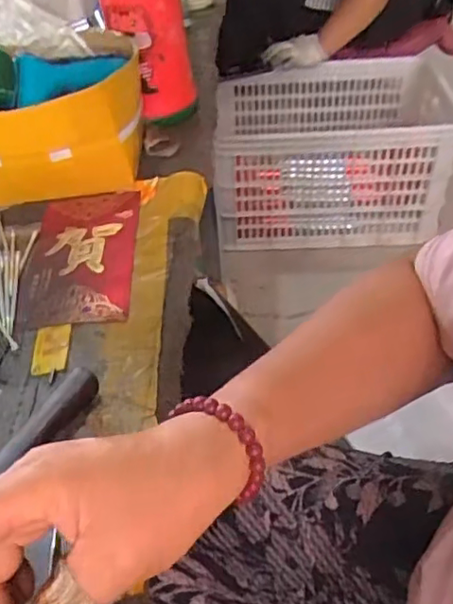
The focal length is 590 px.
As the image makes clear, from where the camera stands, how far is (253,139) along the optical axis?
4.086 feet

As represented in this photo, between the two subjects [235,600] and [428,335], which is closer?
[428,335]

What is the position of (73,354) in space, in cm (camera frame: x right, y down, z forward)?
(-10.7, 3.7, 41.0)

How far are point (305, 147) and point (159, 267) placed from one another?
2.853 feet

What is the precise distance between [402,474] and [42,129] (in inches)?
16.50

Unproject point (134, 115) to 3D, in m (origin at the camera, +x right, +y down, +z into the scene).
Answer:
(-0.084, -0.170, 0.545)

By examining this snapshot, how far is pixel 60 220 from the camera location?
1.704 ft

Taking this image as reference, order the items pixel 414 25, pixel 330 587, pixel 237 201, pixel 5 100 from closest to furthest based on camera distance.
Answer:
pixel 330 587
pixel 5 100
pixel 237 201
pixel 414 25

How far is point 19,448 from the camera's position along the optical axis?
336 mm

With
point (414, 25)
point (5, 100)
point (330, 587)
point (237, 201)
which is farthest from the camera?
point (414, 25)

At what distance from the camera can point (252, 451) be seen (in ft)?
0.91

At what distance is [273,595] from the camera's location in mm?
446

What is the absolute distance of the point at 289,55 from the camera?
4.668 ft

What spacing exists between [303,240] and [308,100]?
1.218 ft

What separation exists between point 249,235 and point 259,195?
0.12 metres

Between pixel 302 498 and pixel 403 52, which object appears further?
pixel 403 52

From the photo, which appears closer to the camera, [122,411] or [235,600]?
[122,411]

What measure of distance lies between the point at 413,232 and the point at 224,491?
1.22 m

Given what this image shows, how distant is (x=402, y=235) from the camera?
4.562 ft

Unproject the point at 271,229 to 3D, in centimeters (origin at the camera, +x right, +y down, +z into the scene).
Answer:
(10.4, -16.7, 137.6)

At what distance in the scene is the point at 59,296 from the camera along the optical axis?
44.9 centimetres

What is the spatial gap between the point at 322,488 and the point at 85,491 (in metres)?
0.28

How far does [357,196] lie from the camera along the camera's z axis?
1.33 meters
